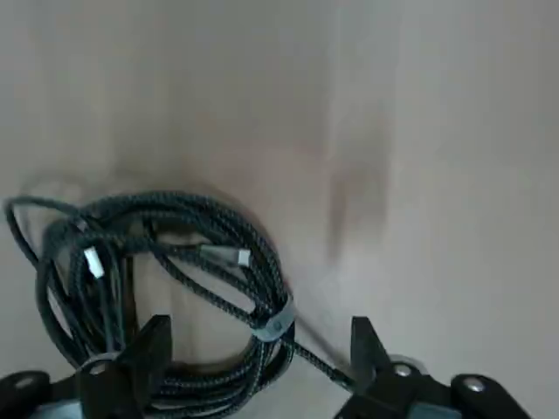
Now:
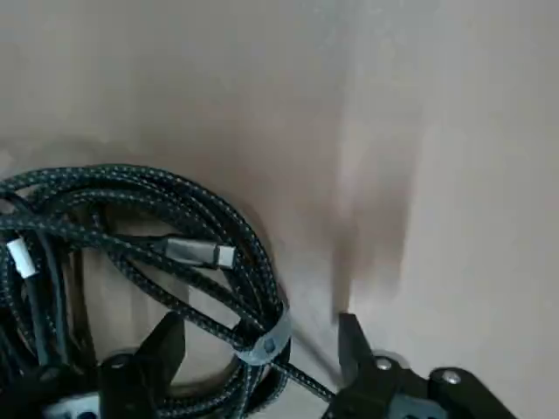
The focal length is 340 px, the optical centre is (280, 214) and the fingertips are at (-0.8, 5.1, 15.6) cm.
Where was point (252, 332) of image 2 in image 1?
[264, 314]
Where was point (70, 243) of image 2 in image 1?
[128, 250]
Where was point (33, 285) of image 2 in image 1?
[103, 283]
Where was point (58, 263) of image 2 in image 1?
[119, 265]
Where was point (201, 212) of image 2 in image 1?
[224, 225]
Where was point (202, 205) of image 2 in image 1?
[224, 220]
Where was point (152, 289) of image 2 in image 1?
[188, 283]
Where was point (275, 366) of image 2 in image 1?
[282, 341]
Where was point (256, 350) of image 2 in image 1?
[267, 329]
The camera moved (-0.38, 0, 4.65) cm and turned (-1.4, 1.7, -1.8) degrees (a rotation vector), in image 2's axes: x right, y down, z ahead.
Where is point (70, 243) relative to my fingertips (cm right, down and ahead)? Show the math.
In image 1: (128, 250)
Lens distortion: small
Corrected for the turn = (128, 250) rotated by (1.4, -1.7, 1.8) degrees = (115, 237)
Parallax in x = 115 − 70 = 45 px
Pixels from centre = 115 − 280 = -165 px
Depth = (focal length × move right − pixels from centre × move ahead) ÷ parallax = (340 × (-0.38) − (-165) × 4.65) ÷ 45 = (-129.2 − (-767.25)) ÷ 45 = 638.05 ÷ 45 = 14.2 cm
Right of the camera ≈ -8.9 cm
Down from the camera ≈ 1.3 cm
Offset = (right, down, depth) − fingertips = (-8.9, 1.3, 14.2) − (-0.8, 5.1, 15.6) = (-8.1, -3.8, -1.4) cm
If I closed now, would that point be between the fingertips? no
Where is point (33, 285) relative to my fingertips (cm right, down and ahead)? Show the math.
In image 1: (103, 283)
Lens distortion: small
Corrected for the turn = (103, 283) rotated by (1.4, -1.7, 1.8) degrees = (89, 270)
Parallax in x = 89 − 33 = 56 px
Pixels from centre = 89 − 280 = -191 px
Depth = (focal length × move right − pixels from centre × move ahead) ÷ parallax = (340 × (-0.38) − (-191) × 4.65) ÷ 56 = (-129.2 − (-888.15)) ÷ 56 = 758.95 ÷ 56 = 13.6 cm
Right of the camera = (x − centre x) × depth ÷ focal length = (33 − 280) × 13.6 ÷ 340 = -9.9 cm
Down from the camera = (y − centre y) × depth ÷ focal length = (285 − 214) × 13.6 ÷ 340 = 2.8 cm
Offset = (right, down, depth) − fingertips = (-9.9, 2.8, 13.6) − (-0.8, 5.1, 15.6) = (-9.1, -2.3, -2.0) cm
If I closed now, would that point be between the fingertips? no
